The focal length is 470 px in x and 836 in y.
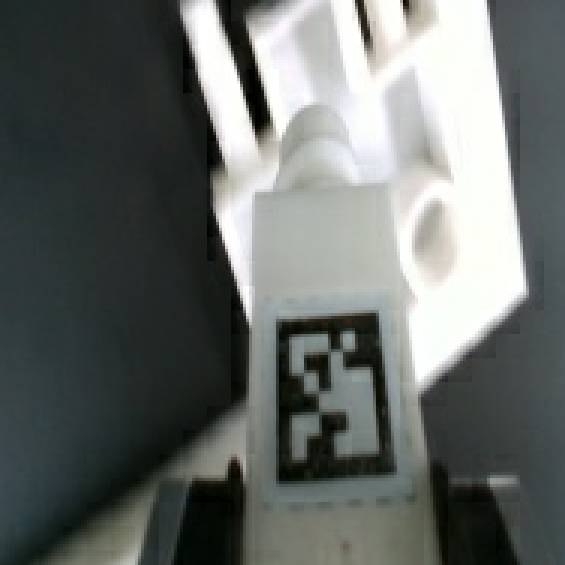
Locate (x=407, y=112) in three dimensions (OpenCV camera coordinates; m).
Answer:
(0.060, -0.046, 0.224)

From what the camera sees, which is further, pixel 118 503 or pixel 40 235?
pixel 118 503

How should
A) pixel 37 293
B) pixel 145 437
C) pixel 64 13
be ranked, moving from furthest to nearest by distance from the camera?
pixel 145 437, pixel 37 293, pixel 64 13

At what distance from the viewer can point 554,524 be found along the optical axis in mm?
309

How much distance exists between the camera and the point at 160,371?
23.6cm

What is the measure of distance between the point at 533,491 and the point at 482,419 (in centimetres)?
5.5

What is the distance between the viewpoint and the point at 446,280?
21.9 centimetres

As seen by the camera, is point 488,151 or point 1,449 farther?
point 1,449

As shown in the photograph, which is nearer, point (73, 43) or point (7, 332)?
point (73, 43)

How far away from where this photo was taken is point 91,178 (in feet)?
0.688

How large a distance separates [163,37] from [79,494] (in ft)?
0.441

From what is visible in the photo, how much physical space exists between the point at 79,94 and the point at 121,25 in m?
0.024

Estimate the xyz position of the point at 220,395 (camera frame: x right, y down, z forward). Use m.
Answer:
(-0.031, 0.032, 0.245)

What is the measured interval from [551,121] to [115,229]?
220 mm

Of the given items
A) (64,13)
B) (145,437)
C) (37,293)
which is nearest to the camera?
(64,13)

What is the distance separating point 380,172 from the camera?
0.751 ft

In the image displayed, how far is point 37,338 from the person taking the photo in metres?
0.222

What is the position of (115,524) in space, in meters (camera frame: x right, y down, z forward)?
(-0.083, 0.068, 0.246)

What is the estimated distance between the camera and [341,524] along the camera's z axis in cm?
7.2

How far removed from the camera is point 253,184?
19.5 centimetres

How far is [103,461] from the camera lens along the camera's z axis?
0.795 feet

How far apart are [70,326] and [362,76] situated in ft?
0.476

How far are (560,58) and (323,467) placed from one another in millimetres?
226
